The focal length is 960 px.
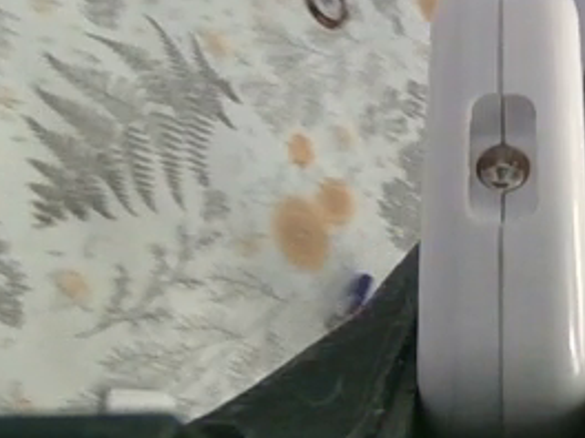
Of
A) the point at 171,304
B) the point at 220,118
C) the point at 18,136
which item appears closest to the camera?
the point at 18,136

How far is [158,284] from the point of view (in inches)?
19.77

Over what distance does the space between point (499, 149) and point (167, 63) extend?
0.469 m

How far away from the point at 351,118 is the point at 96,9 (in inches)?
7.44

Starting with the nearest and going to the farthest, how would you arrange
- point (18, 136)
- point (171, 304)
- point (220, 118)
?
point (18, 136)
point (171, 304)
point (220, 118)

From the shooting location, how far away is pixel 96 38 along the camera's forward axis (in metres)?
0.521

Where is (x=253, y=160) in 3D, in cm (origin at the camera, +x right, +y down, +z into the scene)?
(-2.0, -3.5, 57.3)

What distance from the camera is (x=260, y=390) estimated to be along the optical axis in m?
0.093

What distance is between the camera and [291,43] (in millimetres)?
629

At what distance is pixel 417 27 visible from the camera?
0.740 m

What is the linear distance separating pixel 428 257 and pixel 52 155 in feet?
1.341

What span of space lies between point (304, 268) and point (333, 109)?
121 millimetres

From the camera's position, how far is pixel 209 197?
54.2cm

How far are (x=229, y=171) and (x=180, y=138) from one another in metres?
0.035

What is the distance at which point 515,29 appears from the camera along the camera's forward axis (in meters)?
0.099

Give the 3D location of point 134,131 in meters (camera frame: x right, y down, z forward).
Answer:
(-0.077, -0.046, 0.521)

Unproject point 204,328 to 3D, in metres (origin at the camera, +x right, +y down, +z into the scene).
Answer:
(-0.041, 0.054, 0.514)

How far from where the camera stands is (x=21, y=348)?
0.445 meters

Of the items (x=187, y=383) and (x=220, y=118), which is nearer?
(x=187, y=383)

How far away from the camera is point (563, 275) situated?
90 millimetres
